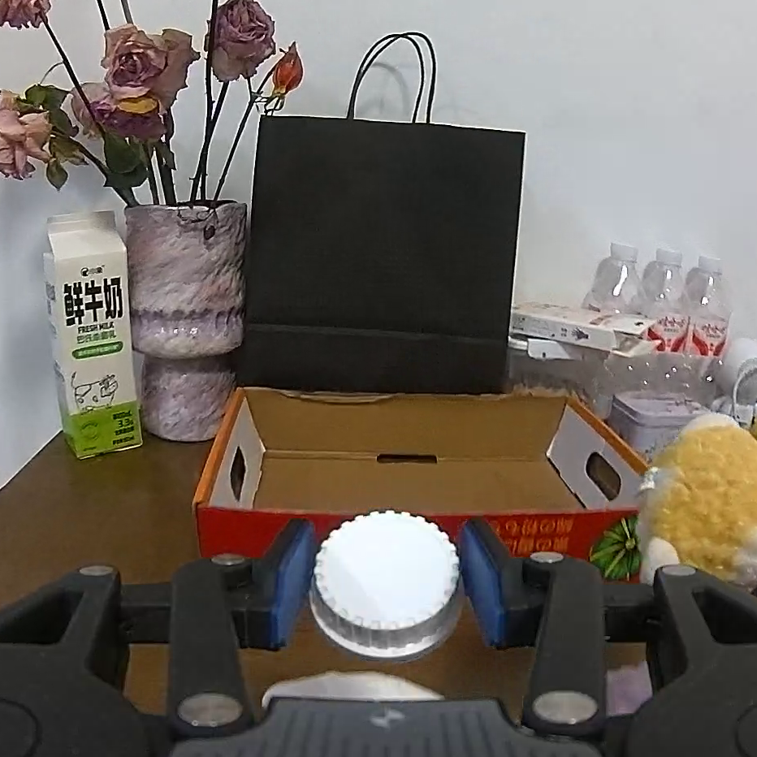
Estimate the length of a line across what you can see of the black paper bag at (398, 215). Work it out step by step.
True size: about 24.7 cm
Opposite edges: (252, 203), (518, 226)
Size in the image = sqrt((518 - 252)^2 + (226 - 203)^2) = 267 px
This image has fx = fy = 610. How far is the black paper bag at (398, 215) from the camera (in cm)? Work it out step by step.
Distance from the camera = focal length * true size / size in the image = 610 * 24.7 / 267 = 56.4 cm
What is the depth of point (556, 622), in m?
0.081
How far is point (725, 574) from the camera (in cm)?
15.3
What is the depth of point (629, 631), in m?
0.097
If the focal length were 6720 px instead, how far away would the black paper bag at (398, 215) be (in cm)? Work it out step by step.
Distance from the camera = focal length * true size / size in the image = 6720 * 24.7 / 267 = 621.7 cm
